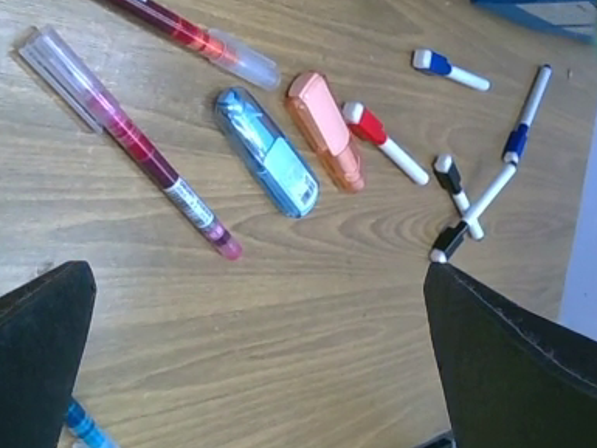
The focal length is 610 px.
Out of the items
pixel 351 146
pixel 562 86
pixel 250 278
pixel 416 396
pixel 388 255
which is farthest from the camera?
pixel 562 86

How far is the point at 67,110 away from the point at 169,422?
0.16 m

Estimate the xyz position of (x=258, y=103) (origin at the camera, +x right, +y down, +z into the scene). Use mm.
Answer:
(-21, -61, 306)

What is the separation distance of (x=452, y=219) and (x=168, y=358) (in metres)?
0.28

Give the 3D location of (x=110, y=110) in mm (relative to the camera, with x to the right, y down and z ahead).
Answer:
(-74, -44, 235)

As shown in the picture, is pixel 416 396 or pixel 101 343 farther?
pixel 416 396

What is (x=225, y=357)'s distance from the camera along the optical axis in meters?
0.33

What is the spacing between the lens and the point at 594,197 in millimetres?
772

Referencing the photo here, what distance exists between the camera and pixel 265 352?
34.9 centimetres

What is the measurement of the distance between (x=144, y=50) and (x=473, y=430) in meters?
0.20

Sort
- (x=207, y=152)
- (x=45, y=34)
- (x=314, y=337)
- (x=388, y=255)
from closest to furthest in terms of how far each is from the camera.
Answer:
1. (x=45, y=34)
2. (x=207, y=152)
3. (x=314, y=337)
4. (x=388, y=255)

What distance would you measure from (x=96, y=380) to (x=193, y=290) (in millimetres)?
61

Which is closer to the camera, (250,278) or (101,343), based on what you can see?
(101,343)

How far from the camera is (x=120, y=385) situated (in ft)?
0.90

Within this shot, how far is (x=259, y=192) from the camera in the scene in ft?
1.05

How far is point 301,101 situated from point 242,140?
0.04 meters

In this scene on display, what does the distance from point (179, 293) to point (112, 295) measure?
0.04 metres

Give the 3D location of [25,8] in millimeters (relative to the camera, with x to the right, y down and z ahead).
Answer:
(-98, -77, 211)

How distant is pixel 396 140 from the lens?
41.0cm

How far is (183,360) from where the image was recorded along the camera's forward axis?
301mm

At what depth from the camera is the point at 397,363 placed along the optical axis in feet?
1.54

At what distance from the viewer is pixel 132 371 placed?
0.28 m

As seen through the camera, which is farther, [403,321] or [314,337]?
[403,321]
